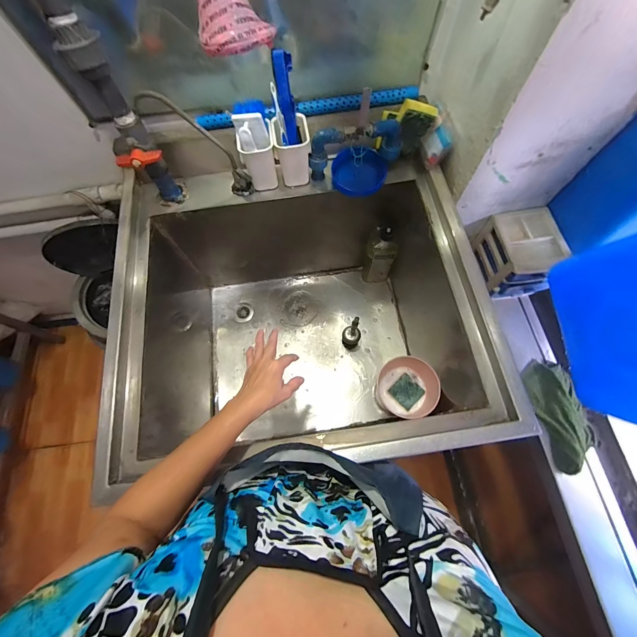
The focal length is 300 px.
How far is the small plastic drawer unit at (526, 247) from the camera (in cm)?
75.9
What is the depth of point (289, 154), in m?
0.624
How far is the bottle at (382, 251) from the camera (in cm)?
93.2
